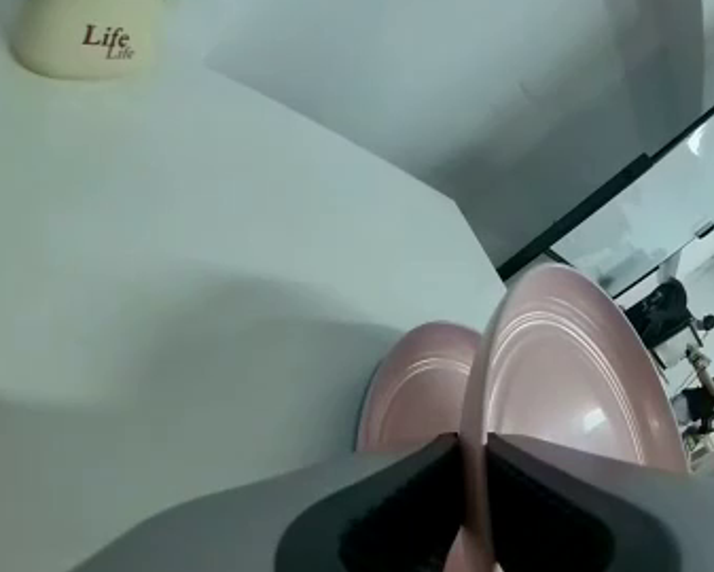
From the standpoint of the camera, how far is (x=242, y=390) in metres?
0.174

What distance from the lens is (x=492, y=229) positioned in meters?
1.076

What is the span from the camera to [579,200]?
103.6cm

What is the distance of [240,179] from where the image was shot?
0.275m

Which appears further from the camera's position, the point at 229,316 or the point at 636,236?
the point at 636,236

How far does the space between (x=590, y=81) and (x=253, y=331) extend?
37.50 inches

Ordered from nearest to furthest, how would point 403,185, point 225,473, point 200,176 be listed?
point 225,473 → point 200,176 → point 403,185

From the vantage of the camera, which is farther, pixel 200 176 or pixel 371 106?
pixel 371 106

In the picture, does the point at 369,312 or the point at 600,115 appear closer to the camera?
the point at 369,312

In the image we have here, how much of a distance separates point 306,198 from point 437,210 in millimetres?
295

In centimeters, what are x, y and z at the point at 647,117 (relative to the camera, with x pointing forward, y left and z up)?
(70.4, -93.7, 60.0)

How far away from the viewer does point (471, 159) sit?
787mm

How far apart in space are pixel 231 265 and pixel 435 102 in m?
0.617

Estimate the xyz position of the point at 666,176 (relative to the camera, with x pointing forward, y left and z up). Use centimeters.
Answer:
(52.5, -74.9, 28.7)

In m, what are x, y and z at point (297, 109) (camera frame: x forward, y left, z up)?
(0.592, 0.129, 0.337)

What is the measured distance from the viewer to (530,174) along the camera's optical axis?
872 millimetres

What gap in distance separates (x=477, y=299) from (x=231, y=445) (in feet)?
1.178

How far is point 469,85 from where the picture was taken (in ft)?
1.977

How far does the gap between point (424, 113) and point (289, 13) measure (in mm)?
342

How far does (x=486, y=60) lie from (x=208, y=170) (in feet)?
2.020

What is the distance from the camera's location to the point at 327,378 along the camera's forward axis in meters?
0.210

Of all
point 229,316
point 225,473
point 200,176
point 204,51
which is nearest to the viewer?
point 225,473

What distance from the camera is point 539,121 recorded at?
70.0cm
